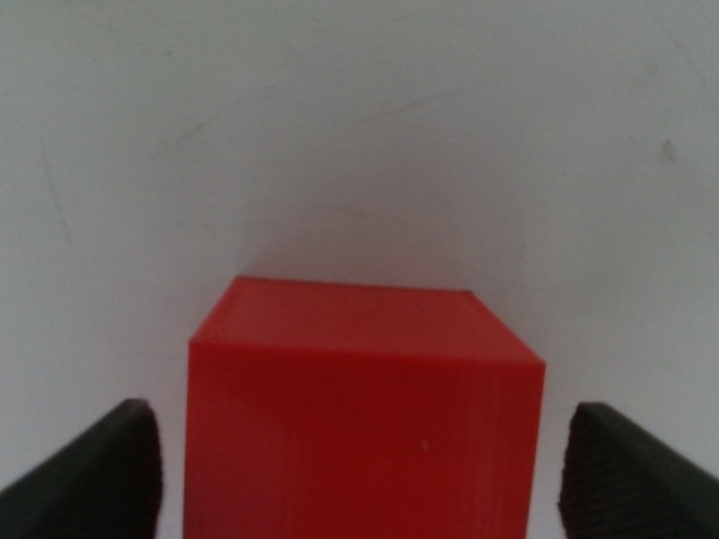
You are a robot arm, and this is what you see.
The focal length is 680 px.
Which one, up or down in the camera frame, makes the tool point straight at the small matte red cube near (364, 388)?
Options: down | up
up
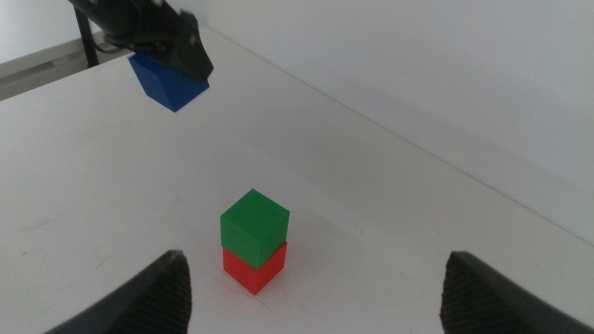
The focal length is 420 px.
Which one, up or down in the camera frame, makes the tool point straight at the small matte red cube near (252, 278)?
Options: up | down
down
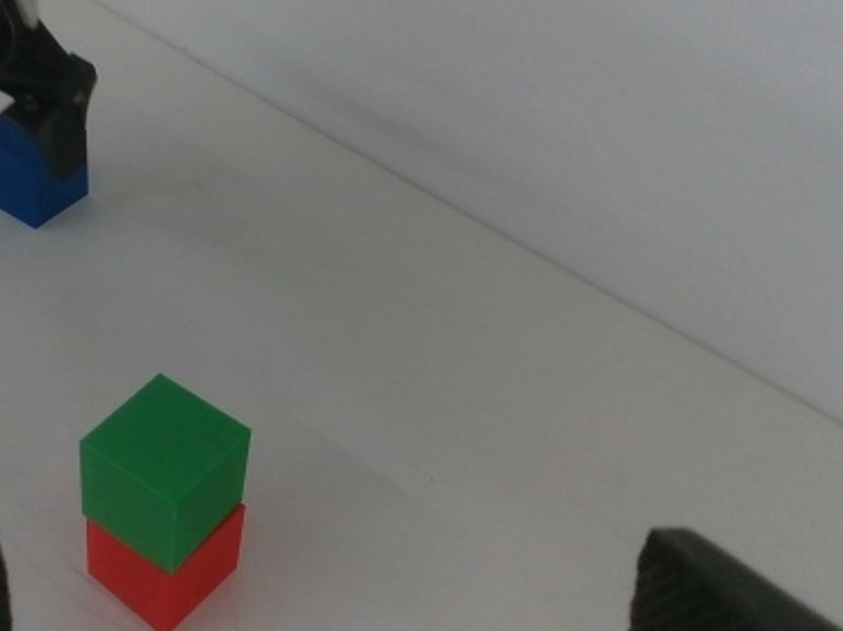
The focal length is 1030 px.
Which one, up or down in the camera frame, makes the tool point straight at the small matte red cube near (162, 595)?
Options: up | down
down
